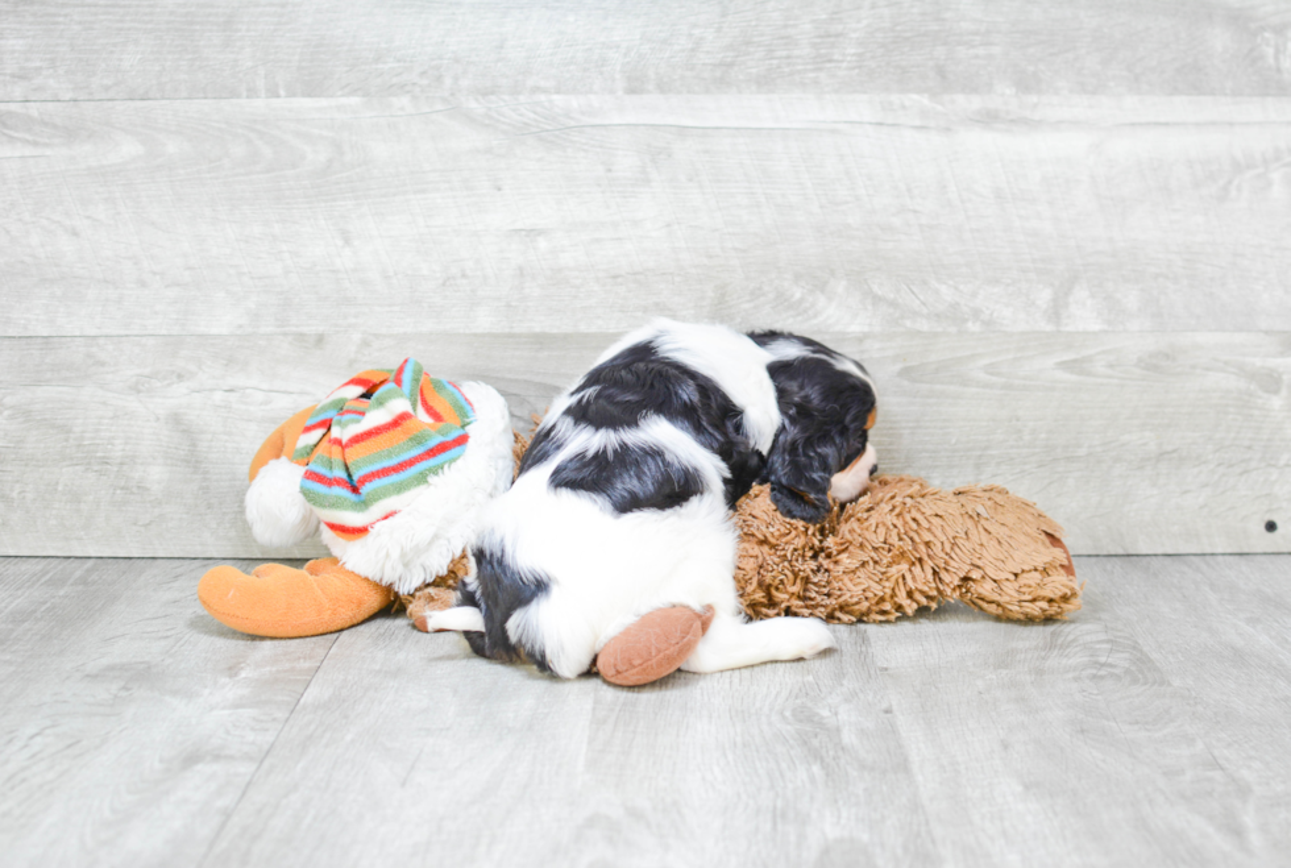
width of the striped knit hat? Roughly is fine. 0.10 m
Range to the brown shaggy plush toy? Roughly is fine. 0.71 m
